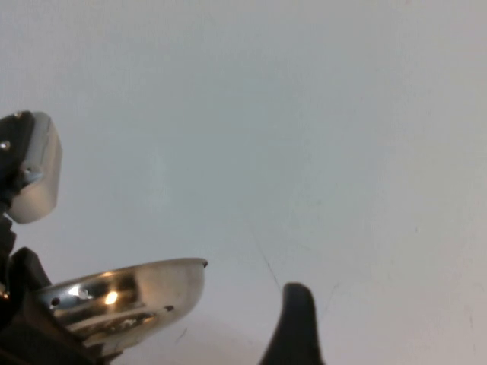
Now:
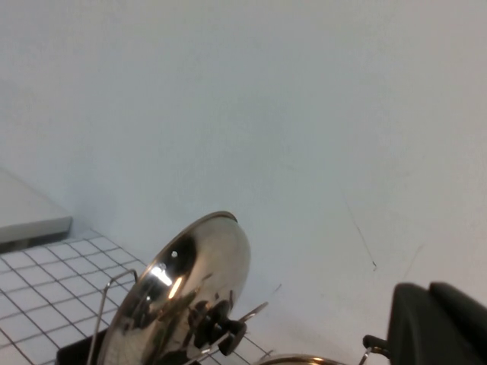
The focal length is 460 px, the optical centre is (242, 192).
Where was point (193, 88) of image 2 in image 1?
[70, 93]
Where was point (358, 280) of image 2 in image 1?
[264, 321]
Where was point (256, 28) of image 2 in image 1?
[140, 23]
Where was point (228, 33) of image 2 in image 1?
[108, 27]
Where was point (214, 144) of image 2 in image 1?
[97, 160]
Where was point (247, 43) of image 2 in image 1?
[131, 41]
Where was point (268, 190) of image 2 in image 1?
[162, 216]
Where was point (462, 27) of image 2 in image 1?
[372, 32]
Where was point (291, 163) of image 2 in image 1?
[187, 185]
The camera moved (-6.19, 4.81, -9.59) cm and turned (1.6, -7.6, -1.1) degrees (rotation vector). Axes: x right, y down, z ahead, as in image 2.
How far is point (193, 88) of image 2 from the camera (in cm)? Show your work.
Match in image 1: (70, 93)
Lens distortion: small
Without the rotation = (70, 93) rotated by (-1.6, 7.6, 1.1) degrees = (139, 107)
Parallax in x = 139 - 193 = -54 px
Pixels from centre = 139 - 242 = -103 px
Depth = (focal length * move right - pixels from centre * move ahead) / parallax = (460 * (-6.19) - (-103) * (-9.59)) / (-54) = (-2847.4 - 987.77) / (-54) = -3835.17 / (-54) = 71.0 cm
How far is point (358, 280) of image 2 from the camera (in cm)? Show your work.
Match in image 1: (264, 321)
Lens distortion: small
Without the rotation = (264, 321) rotated by (-1.6, 7.6, 1.1) degrees = (324, 338)
Parallax in y = 338 - 280 = 58 px
Pixels from centre = 338 - 192 = 146 px
Depth = (focal length * move down - pixels from centre * move ahead) / parallax = (460 * 4.81 - 146 * (-9.59)) / 58 = (2212.6 - (-1400.14)) / 58 = 3612.74 / 58 = 62.3 cm
